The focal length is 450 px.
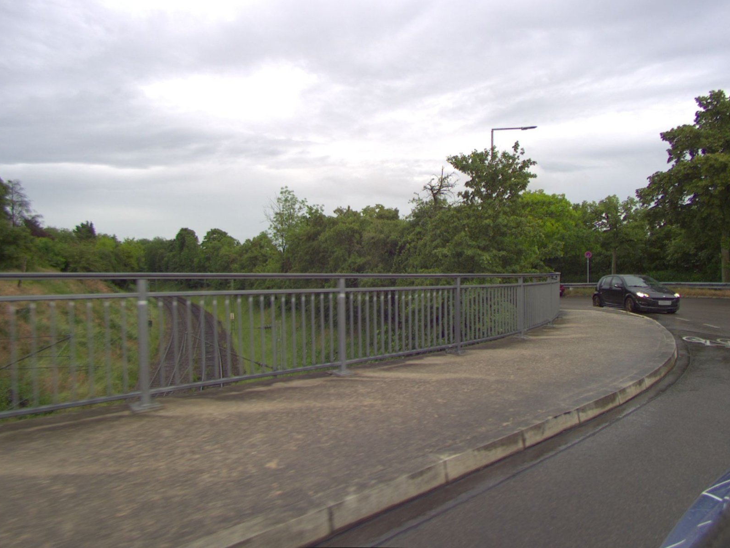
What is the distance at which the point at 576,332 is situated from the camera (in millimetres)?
9513

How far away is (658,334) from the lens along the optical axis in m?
9.51

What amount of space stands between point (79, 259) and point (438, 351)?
62.1m

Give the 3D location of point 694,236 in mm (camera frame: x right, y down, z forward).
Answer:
(19222, -2107, 26974)

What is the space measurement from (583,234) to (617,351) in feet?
94.4

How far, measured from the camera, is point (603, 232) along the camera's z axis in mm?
35207

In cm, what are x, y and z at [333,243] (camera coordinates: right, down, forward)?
(-205, -189, 2942)

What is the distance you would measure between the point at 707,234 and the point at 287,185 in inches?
1539

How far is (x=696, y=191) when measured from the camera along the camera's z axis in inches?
939

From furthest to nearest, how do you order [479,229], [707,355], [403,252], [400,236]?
[400,236] > [403,252] > [479,229] > [707,355]

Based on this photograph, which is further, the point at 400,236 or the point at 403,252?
the point at 400,236

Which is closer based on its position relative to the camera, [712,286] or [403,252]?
[403,252]

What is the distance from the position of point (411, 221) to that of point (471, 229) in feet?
24.5

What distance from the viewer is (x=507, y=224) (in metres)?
16.4

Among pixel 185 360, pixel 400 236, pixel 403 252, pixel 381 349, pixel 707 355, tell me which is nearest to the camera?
pixel 707 355

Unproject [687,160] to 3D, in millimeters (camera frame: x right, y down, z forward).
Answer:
(17180, -5827, 24537)

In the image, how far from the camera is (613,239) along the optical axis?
30851 mm

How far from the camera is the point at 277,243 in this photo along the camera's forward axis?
53448 mm

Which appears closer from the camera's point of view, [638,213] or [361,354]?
[361,354]

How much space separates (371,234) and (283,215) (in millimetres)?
32381

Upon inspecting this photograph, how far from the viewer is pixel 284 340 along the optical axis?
40.1 meters

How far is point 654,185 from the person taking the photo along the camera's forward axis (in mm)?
26626

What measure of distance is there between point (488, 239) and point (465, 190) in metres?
1.96
